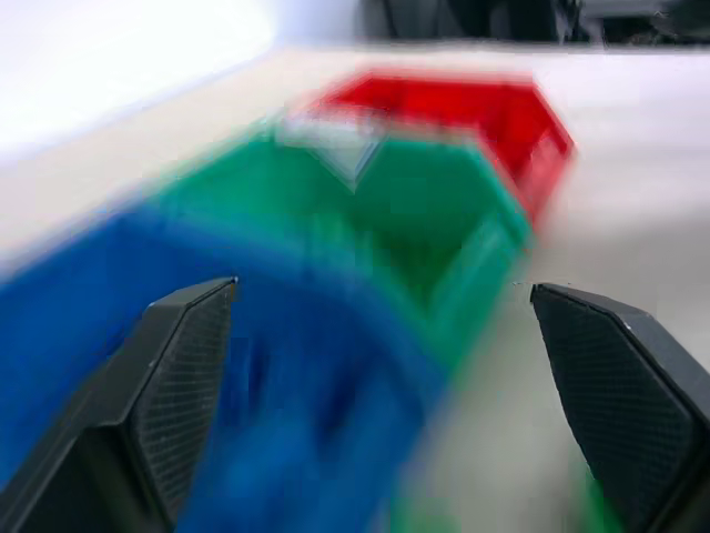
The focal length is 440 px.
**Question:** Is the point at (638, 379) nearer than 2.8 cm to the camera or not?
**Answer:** No.

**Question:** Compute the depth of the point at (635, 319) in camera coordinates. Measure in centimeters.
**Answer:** It's 7.3 cm away.

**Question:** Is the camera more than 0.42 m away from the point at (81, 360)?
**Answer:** No.

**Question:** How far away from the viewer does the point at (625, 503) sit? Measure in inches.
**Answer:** It's roughly 2.7 in from the lens.

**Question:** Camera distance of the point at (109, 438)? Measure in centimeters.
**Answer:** About 5.6 cm from the camera.

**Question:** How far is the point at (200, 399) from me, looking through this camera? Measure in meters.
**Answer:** 0.077 m.

